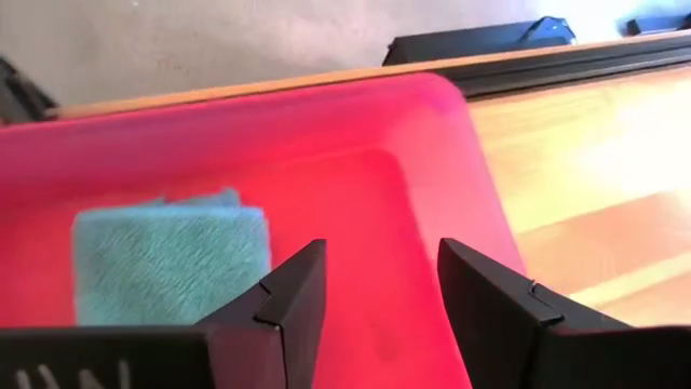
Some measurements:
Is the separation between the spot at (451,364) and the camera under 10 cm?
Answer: No.
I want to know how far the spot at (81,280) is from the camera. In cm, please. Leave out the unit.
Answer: 15.3
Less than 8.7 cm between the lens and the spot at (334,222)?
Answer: No.
